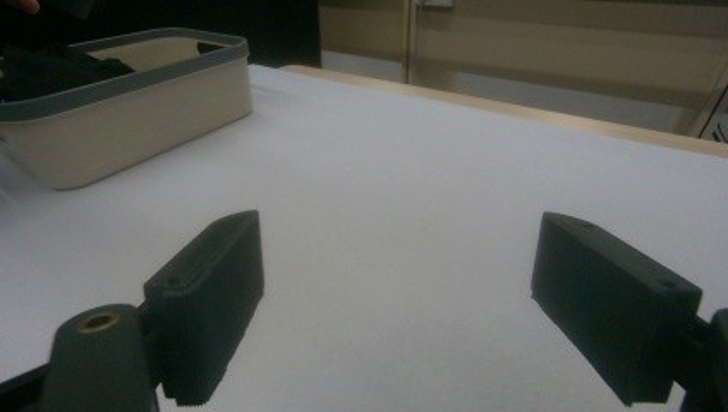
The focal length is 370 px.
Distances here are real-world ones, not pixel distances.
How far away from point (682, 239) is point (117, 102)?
49.1cm

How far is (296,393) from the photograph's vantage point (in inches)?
7.51

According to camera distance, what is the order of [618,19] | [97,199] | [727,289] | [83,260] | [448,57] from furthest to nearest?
[448,57] → [618,19] → [97,199] → [83,260] → [727,289]

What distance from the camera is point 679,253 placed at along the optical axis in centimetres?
26.7

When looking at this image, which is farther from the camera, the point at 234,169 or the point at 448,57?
the point at 448,57

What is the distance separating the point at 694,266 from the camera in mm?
255

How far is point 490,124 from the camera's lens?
1.487 ft

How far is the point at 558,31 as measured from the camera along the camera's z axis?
1.421 m

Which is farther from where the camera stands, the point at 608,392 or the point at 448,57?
the point at 448,57

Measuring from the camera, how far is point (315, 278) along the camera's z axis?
0.255 m

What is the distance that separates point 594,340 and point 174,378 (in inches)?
3.27

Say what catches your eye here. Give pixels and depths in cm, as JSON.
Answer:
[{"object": "bin", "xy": [129, 129], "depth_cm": 36.5}]

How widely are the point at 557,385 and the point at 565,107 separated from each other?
5.385 ft

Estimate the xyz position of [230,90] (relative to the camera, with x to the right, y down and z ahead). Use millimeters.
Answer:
(-159, -139, 447)

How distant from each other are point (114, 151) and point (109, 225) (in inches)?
3.72

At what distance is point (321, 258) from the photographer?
27.1 centimetres

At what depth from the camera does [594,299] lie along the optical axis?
0.078m

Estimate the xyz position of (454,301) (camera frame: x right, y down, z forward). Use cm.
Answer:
(5.8, 6.1, 23.7)
